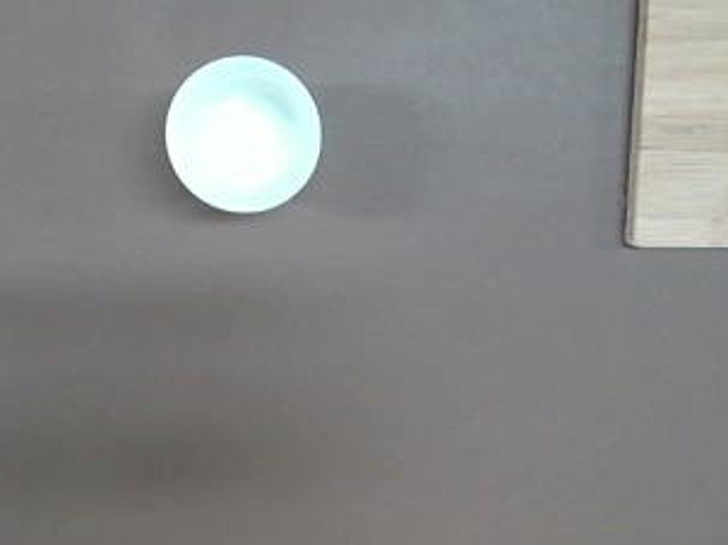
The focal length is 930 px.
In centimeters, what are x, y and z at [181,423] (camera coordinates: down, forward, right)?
(9.3, 55.9, -11.2)

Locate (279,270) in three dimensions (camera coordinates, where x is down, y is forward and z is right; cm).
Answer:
(-0.1, 55.0, -5.0)

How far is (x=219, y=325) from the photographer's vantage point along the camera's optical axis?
553 millimetres

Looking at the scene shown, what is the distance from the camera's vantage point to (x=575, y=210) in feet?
1.812

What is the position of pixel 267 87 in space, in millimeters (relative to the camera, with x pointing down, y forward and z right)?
(-91, 466, -48)

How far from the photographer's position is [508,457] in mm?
568

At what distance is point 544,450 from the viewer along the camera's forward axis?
0.568 meters

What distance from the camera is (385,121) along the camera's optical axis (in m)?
0.543

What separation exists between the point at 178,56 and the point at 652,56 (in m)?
0.262

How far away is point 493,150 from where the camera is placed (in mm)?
547

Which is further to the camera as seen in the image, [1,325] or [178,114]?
[1,325]

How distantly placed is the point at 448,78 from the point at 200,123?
0.152 m

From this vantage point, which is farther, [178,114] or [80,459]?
[80,459]

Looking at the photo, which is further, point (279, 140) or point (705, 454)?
point (705, 454)

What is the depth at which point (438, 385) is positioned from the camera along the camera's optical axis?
56.1 centimetres

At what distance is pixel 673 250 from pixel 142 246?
0.310 m

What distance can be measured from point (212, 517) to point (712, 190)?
35.1 centimetres

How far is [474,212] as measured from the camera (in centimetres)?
55.1

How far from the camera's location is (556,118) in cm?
54.6

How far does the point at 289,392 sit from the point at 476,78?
212 millimetres

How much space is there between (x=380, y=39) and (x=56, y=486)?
332 mm
